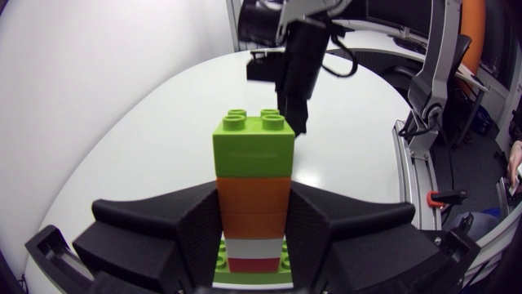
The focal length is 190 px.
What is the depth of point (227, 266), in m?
0.109
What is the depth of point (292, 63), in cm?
23.0
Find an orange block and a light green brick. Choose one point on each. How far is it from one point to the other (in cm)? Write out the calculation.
Orange block: pixel (250, 195), depth ≈ 8.4 cm
Light green brick: pixel (253, 140), depth ≈ 7.6 cm
Offset across the image ≈ 2.6 cm
Depth offset = 8.4 − 7.6 = 0.8 cm
Distance = √(offset across the image² + depth offset²) = √(2.6² + 0.8²) = 2.7 cm
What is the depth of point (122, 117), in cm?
60.5
